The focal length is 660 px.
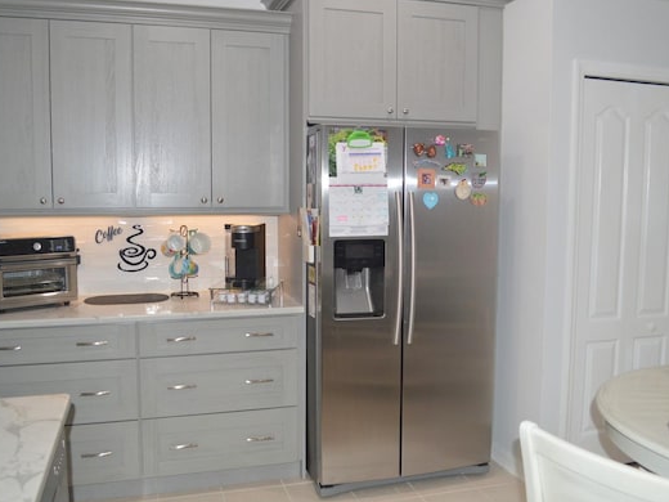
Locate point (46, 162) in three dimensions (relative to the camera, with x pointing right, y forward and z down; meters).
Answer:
(-1.39, 3.22, -0.43)

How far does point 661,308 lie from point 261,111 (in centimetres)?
233

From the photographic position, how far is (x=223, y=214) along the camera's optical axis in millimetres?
3575

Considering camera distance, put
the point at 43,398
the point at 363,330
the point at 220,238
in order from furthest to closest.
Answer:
the point at 220,238 > the point at 363,330 > the point at 43,398

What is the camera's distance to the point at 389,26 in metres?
3.26

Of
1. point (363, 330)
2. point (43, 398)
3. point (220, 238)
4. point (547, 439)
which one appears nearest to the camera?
point (547, 439)

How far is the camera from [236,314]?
3178 mm

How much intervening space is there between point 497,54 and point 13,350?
9.05 ft

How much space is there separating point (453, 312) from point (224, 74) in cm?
167

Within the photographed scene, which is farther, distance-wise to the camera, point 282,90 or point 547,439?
point 282,90

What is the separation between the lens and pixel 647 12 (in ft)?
10.7

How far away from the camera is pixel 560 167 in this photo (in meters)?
3.12

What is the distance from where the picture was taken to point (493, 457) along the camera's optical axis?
3.59 meters

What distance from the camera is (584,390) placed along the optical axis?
10.7 feet

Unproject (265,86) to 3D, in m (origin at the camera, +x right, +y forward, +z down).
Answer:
(-0.36, 3.43, -0.85)

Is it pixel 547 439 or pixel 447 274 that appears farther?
pixel 447 274

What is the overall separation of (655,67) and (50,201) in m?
3.07

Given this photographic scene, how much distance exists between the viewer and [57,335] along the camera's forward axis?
9.88 feet

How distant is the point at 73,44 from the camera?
3.20m

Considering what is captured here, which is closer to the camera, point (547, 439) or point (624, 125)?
point (547, 439)

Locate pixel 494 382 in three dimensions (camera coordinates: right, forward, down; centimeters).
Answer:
(83, 337, 68)

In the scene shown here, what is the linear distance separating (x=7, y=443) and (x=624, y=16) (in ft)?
10.5

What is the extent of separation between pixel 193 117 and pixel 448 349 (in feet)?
5.67
